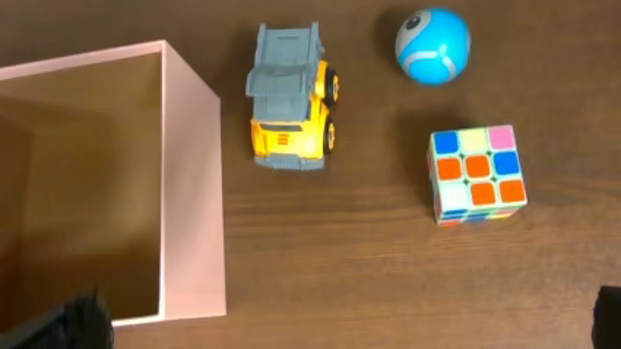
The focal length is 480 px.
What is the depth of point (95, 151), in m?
0.426
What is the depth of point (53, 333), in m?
0.076
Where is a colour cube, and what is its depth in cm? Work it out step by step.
Pixel: (475, 170)
Edge pixels: (431, 180), (521, 167)
Apparent span = √((521 − 431)² + (180 − 167)²) = 91 px
Actual span ≈ 6.0 cm
Depth = focal length × actual span ÷ apparent span = 480 × 6.0 ÷ 91 = 31.6 cm
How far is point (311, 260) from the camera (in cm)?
37.1
